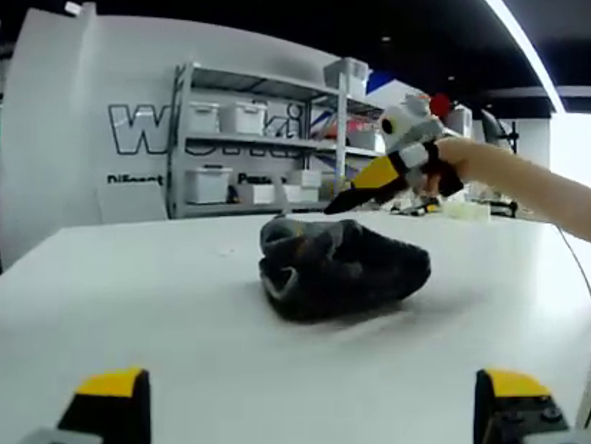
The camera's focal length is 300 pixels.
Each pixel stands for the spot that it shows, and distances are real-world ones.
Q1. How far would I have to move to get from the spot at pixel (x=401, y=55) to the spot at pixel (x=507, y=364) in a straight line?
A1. 496.5 cm

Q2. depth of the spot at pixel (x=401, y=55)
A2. 404.4 cm

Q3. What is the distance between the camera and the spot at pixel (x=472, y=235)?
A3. 91.0 cm

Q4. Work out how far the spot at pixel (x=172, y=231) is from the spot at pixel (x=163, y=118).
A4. 188.5 cm

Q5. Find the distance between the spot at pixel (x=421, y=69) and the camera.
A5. 435.6 cm

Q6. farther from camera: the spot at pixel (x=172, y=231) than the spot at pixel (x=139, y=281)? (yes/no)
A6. yes

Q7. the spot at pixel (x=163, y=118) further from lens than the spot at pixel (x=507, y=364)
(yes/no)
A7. yes

